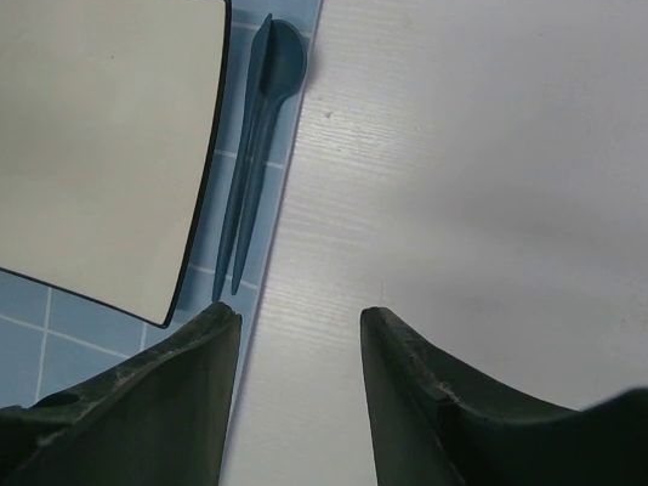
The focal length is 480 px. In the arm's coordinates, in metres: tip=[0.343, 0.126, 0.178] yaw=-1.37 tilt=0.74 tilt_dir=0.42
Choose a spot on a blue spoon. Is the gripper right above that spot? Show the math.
Blue spoon: at (280, 79)
Where the gripper would land: (354, 244)
Error right in the image ≈ -0.047 m
Error up in the image ≈ 0.104 m
Image right, in the arm's axes = (cos(yaw), sin(yaw)) = (cos(-1.37), sin(-1.37)) = (0.199, -0.980)
Image up, in the arm's axes = (-sin(yaw), cos(yaw)) = (0.980, 0.199)
Move = error right × image right + error up × image up = -0.047 × (0.199, -0.980) + 0.104 × (0.980, 0.199) = (0.093, 0.067) m
New position = tip + move = (0.343, 0.126) + (0.093, 0.067) = (0.436, 0.193) m
Length of the move = √(0.093² + 0.067²) = 0.115 m
Lined up (within 0.02 m)? 0.115 ≥ 0.02, so no
